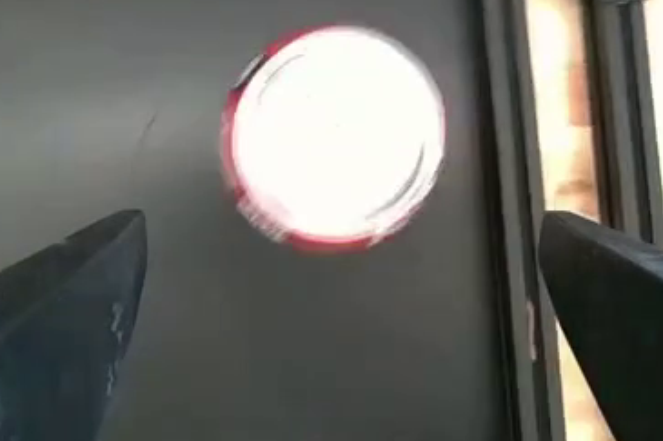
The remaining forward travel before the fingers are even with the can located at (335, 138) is 5 centimetres.
